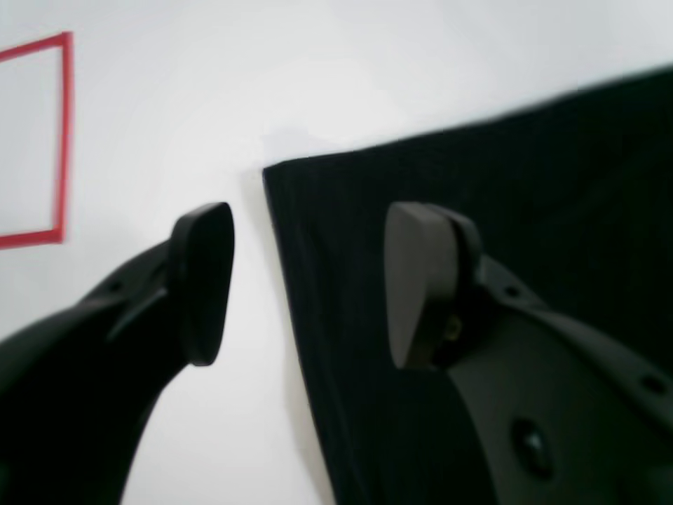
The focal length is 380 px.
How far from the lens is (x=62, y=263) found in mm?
251

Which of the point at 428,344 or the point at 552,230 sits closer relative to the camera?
the point at 428,344

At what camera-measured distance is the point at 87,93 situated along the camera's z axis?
0.282m

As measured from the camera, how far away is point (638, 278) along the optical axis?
20.1cm

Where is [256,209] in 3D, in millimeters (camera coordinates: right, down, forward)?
(-51, -27, 239)

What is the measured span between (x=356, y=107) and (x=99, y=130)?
7.45 inches

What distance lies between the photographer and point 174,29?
0.929 ft

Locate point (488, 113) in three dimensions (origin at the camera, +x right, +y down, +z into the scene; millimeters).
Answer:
(89, -81, 230)

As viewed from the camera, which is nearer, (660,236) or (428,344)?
(428,344)

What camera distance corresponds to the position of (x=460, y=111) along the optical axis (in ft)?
0.763

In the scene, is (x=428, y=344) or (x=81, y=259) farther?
(x=81, y=259)

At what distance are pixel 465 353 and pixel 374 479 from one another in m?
0.143

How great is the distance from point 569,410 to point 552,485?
15mm

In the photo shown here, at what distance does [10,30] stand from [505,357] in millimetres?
449

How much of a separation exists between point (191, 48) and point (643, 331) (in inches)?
13.04

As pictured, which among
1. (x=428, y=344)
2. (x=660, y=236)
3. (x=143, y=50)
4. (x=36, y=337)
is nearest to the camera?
(x=36, y=337)

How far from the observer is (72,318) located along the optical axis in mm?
64

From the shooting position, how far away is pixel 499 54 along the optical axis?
23.7 centimetres

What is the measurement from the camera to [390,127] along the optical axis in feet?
0.779

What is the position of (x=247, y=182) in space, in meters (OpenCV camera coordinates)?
(-0.058, -0.045, 0.244)

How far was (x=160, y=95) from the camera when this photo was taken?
271mm

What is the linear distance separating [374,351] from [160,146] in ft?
0.657

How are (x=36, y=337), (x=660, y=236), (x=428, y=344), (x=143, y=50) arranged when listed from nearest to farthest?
(x=36, y=337)
(x=428, y=344)
(x=660, y=236)
(x=143, y=50)
